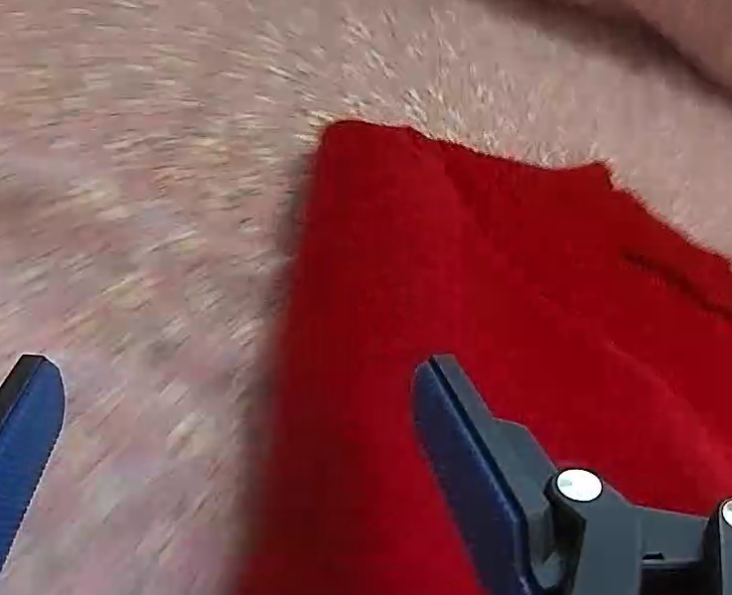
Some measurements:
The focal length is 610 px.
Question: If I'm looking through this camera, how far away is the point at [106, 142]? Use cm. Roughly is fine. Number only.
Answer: 19

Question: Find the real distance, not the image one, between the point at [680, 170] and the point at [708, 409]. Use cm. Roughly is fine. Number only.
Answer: 16

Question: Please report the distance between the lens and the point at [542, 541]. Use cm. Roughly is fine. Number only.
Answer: 8

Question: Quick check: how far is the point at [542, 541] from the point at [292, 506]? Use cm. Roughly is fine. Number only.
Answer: 9

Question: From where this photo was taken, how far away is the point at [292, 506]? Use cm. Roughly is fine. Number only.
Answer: 15

